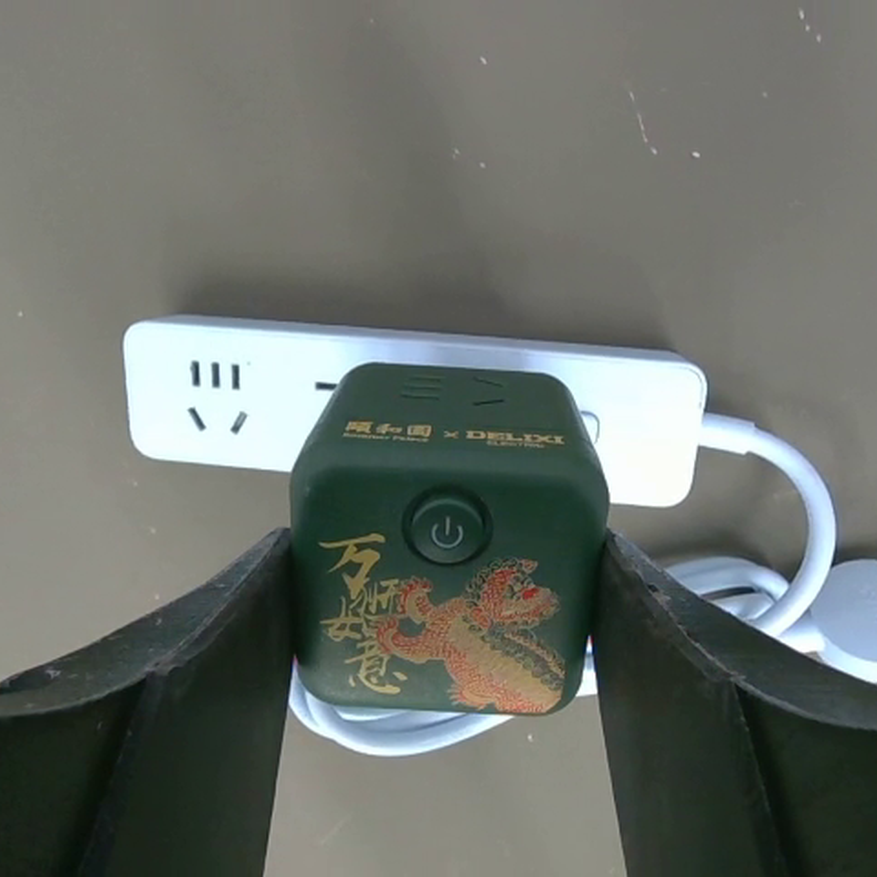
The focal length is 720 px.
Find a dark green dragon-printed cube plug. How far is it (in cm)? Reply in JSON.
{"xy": [452, 492], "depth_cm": 11.9}
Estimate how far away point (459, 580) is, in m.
0.123
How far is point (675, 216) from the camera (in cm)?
21.5
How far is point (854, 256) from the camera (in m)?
0.213
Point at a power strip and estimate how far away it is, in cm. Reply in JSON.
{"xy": [223, 391], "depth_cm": 21.7}
